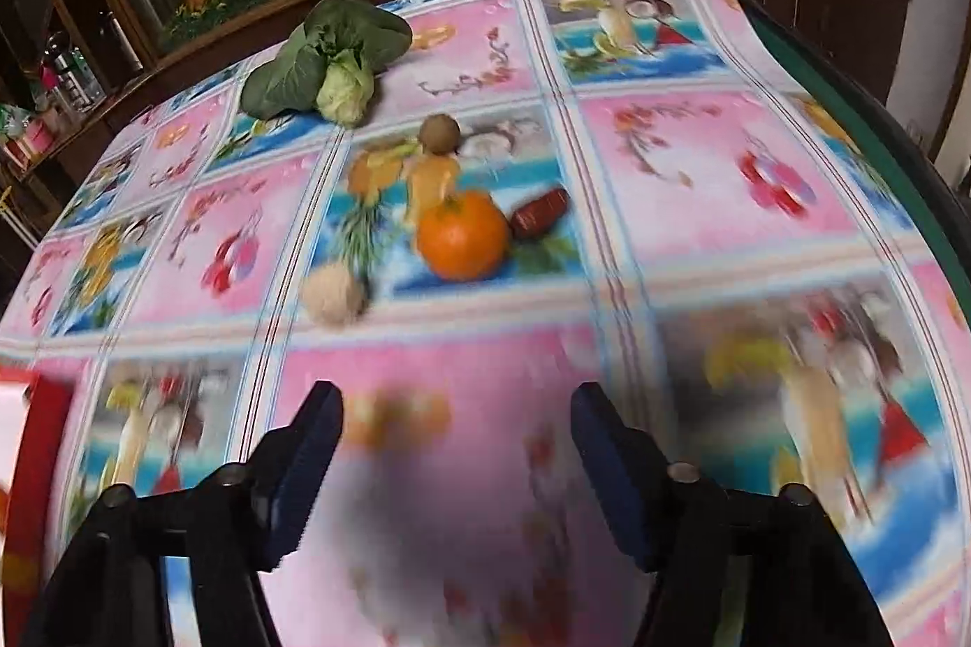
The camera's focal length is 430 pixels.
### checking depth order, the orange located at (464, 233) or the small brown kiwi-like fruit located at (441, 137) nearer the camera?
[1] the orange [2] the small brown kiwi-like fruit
[1]

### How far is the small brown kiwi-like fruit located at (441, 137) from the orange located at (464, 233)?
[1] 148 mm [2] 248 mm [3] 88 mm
[3]

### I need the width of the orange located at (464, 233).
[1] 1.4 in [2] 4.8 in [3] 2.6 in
[1]

